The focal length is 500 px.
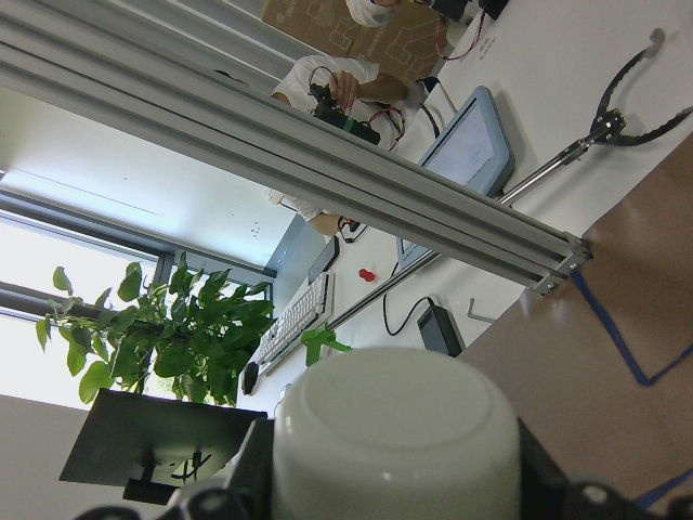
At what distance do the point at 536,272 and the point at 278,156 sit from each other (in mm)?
288

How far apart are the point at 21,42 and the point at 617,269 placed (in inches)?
20.11

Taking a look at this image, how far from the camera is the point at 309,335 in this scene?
102.0cm

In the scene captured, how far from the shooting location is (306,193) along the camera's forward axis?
0.418 metres

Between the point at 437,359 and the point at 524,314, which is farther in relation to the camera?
the point at 524,314

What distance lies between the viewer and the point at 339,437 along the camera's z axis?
10.8 centimetres

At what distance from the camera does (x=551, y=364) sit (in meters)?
0.512

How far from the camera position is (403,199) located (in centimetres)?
43.3

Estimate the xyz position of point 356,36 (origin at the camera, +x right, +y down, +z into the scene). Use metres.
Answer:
(0.043, -1.191, 2.680)

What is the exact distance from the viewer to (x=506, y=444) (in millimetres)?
111

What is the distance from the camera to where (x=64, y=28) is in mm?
320

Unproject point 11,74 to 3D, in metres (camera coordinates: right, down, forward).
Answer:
(-0.222, -0.122, 0.328)

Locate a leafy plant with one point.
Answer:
(185, 325)

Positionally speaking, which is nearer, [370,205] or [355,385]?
[355,385]

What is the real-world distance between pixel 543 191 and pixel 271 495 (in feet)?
2.186

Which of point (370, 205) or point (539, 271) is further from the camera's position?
point (539, 271)

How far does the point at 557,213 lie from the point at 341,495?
64.4 cm

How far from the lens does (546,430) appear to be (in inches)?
19.41
